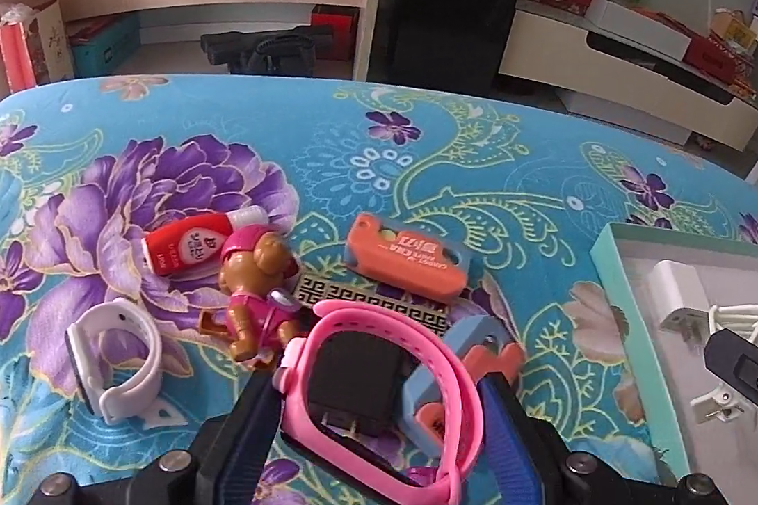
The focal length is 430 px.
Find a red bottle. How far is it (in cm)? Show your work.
Position in the image: (190, 242)
Opposite edges: (200, 213), (213, 261)
Apparent span = √((213 − 200)² + (261 − 213)²) = 50 px
True span ≈ 2.8 cm
Depth = focal length × true span / apparent span = 430 × 2.8 / 50 = 24.1 cm
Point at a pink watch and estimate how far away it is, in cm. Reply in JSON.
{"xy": [348, 458], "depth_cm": 9.9}
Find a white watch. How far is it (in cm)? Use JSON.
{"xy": [113, 402], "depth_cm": 14.9}
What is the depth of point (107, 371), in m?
0.179
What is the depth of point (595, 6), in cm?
111.8
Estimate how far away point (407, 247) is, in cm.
23.5
